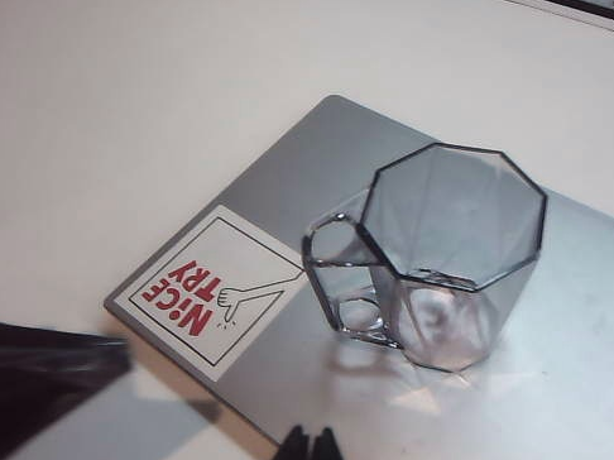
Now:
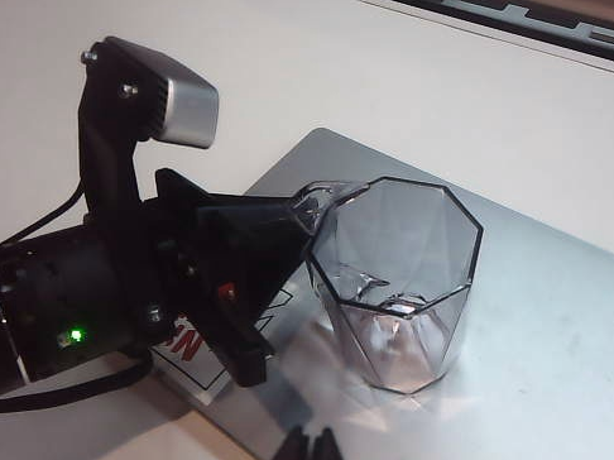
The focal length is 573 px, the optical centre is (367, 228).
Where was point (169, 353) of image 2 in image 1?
[176, 327]
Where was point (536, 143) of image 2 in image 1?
[559, 114]
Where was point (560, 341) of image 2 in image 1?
[585, 322]
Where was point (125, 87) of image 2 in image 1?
moved
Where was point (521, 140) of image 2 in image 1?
[543, 111]
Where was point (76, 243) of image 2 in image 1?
moved
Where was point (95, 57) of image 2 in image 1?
moved
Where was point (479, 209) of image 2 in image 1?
hidden
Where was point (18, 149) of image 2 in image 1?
[20, 115]
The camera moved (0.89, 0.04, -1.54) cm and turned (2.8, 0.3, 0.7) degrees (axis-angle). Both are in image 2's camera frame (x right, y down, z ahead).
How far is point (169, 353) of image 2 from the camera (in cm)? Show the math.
Match in image 1: (176, 327)
Lens distortion: small
With the camera's turn undone = (176, 327) rotated by (-2.8, -0.3, -0.7) degrees = (172, 359)
Parallax in y = 359 − 353 = 6 px, too small to triangulate
Depth ≈ 35.4 cm
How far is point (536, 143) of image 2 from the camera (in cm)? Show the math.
Match in image 1: (559, 114)
Lens distortion: small
With the camera's turn undone = (559, 114) rotated by (-2.8, -0.3, -0.7) degrees = (553, 141)
Parallax in x = 553 − 536 = 17 px
Pixels from centre = 553 − 367 = 186 px
Depth = (focal length × move right − pixels from centre × move ahead) / parallax = (573 × 0.89 − 186 × (-1.54)) / 17 = (509.97 − (-286.44)) / 17 = 796.41 / 17 = 46.8 cm
